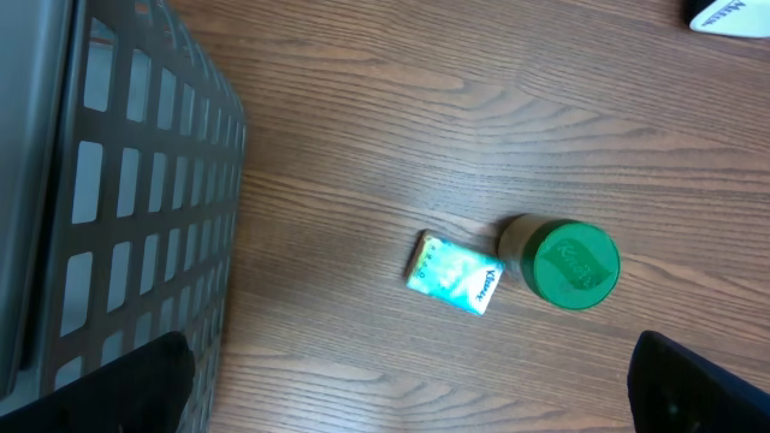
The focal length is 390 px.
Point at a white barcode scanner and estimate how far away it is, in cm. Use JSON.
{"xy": [723, 17], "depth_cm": 33.1}
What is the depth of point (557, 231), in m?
0.28
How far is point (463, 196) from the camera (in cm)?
36.2
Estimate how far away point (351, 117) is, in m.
0.35
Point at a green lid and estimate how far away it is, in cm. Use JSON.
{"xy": [570, 262], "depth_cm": 28.2}
